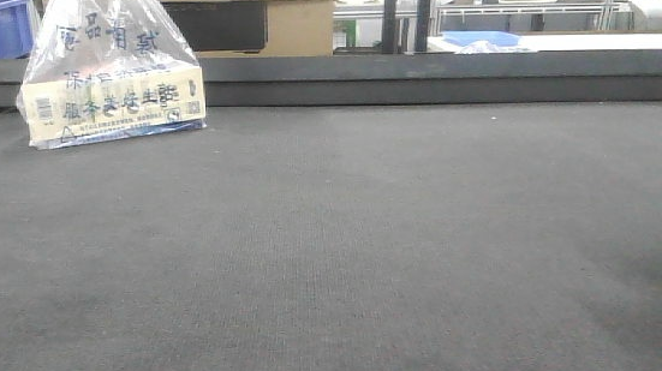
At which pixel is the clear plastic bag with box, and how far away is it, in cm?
(93, 75), 76.7 cm
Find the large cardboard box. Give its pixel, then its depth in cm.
(299, 6), 97.4 cm
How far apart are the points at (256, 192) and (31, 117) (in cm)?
34.8
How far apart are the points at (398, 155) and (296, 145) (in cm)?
13.0
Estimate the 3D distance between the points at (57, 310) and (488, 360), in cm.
26.5
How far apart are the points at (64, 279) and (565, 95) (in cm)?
86.4
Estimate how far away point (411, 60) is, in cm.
95.6
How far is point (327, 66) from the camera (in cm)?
96.4
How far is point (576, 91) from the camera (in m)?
0.96
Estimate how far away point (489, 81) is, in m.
0.96
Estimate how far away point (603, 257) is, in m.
0.44
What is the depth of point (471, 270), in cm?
42.8
